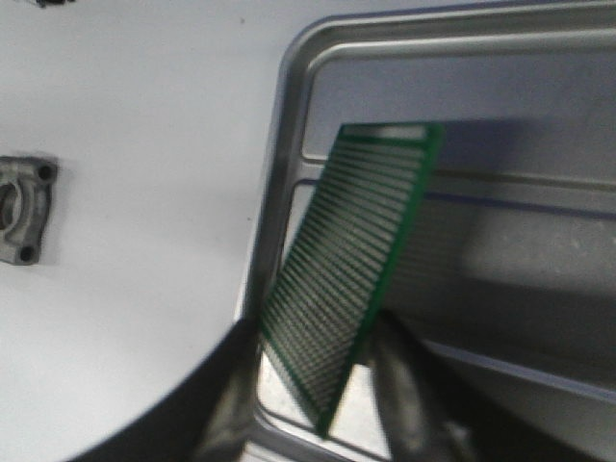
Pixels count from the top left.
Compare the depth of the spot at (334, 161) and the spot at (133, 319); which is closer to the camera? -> The spot at (334, 161).
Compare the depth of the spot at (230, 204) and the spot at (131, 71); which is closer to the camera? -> The spot at (230, 204).
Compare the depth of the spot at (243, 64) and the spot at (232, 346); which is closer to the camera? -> The spot at (232, 346).
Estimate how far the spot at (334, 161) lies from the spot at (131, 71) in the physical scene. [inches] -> Around 5.0 inches.
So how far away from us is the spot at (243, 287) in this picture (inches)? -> Around 6.7 inches.
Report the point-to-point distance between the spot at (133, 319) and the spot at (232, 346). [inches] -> Around 4.9 inches.
